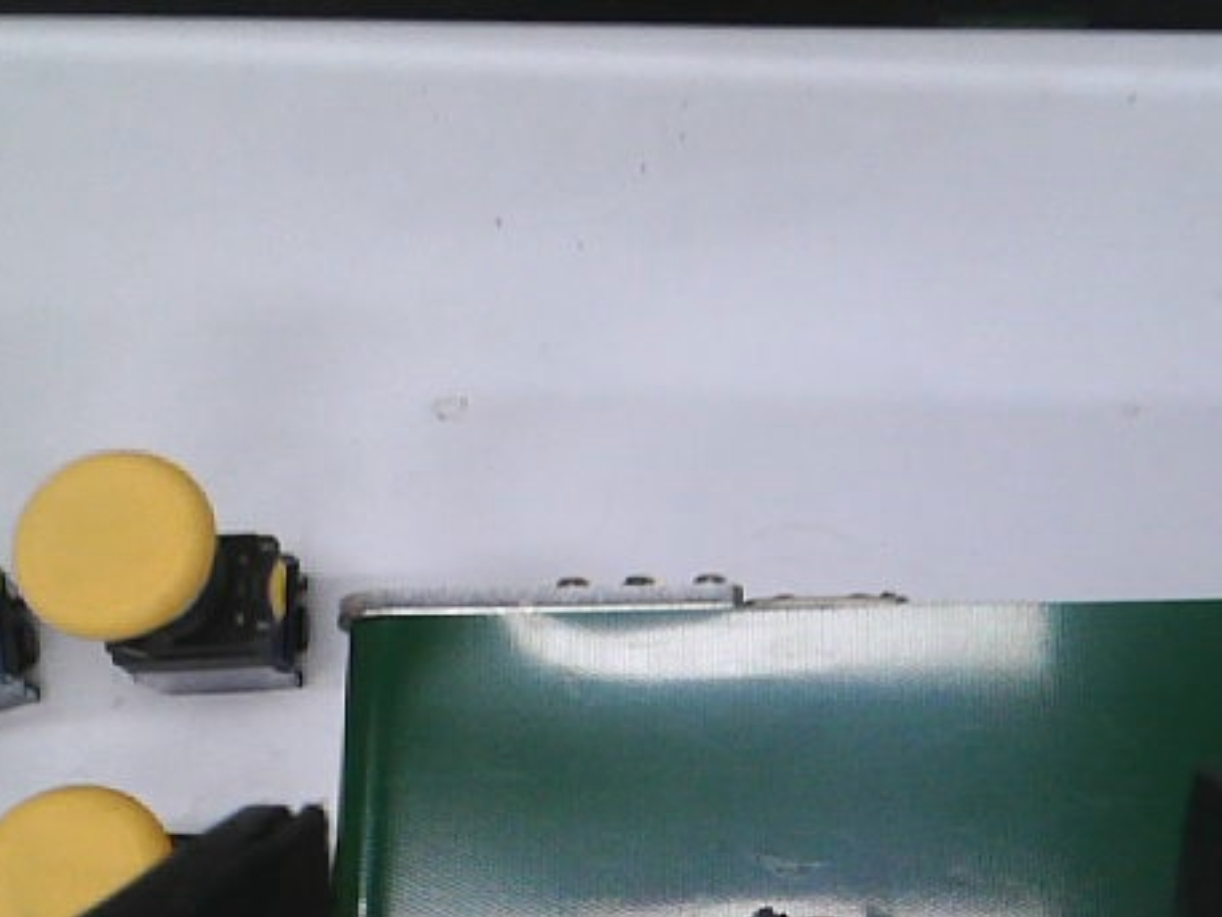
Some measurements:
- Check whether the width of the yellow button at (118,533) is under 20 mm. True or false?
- False
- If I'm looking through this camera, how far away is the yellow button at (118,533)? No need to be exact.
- 25 cm
